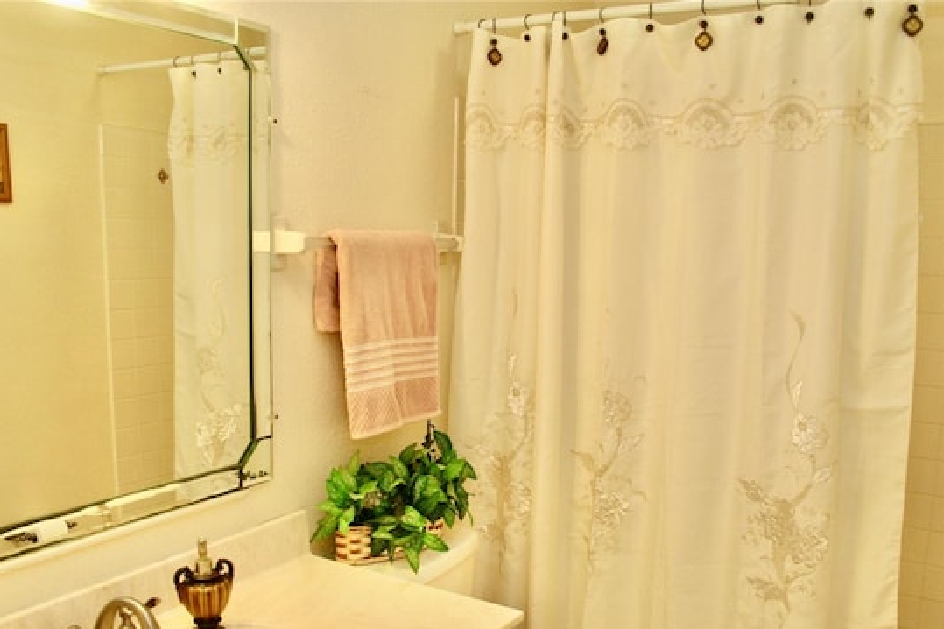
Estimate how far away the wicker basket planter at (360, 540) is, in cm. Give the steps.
Endpoints: (333, 542), (443, 536)
Actual size ~ 22.3 cm
Size in pixels = sqrt((443 - 333)**2 + (542 - 536)**2) = 110 px
Focal length ~ 890 px
Depth = focal length * actual size / size in pixels = 890 * 22.3 / 110 = 180.4 cm
